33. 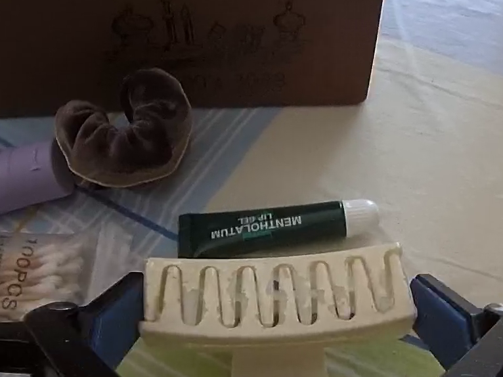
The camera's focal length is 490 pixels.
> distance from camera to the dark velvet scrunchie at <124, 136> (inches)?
Maybe 7.7 in.
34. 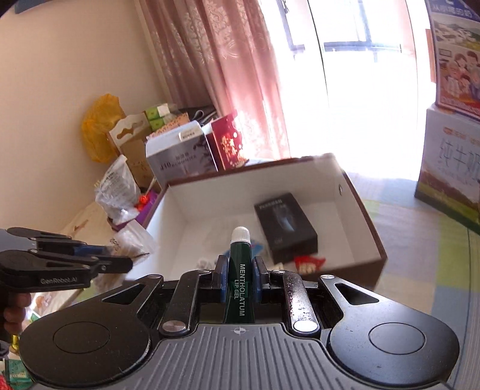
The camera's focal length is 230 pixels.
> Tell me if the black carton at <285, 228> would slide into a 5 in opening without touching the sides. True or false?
True
